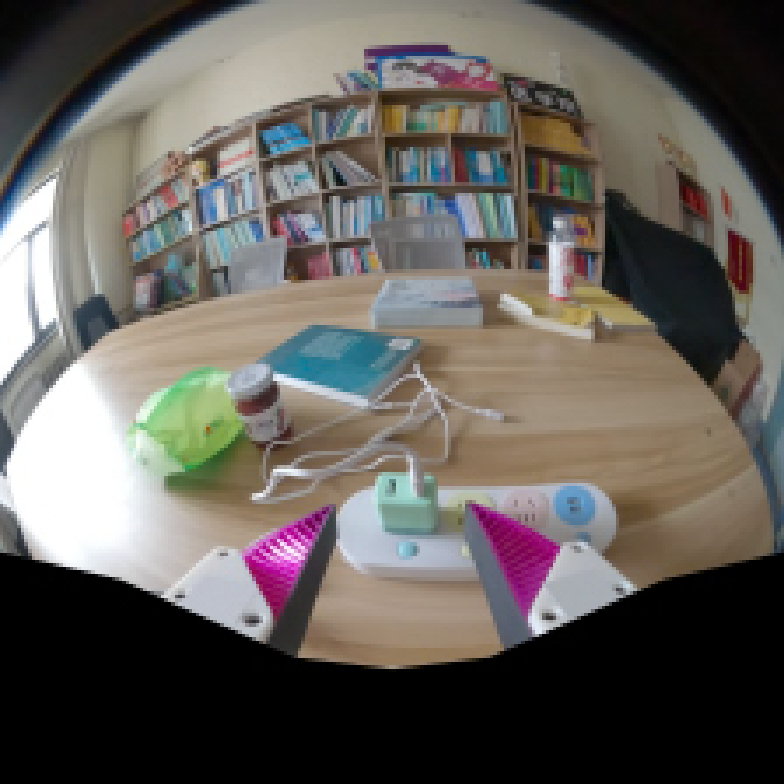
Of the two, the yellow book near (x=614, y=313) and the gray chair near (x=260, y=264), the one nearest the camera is the yellow book.
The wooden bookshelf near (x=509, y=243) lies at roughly 67.3 inches from the camera.
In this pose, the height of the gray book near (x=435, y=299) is 1.8 inches.
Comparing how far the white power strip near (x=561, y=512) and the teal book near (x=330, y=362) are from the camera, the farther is the teal book.
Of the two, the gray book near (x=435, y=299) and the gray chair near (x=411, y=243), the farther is the gray chair.
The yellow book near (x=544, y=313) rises 1.7 inches from the work surface.
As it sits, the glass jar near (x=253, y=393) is 3.7 inches tall.
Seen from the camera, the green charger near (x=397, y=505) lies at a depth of 7.5 inches.
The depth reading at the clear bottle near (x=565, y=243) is 21.0 inches.
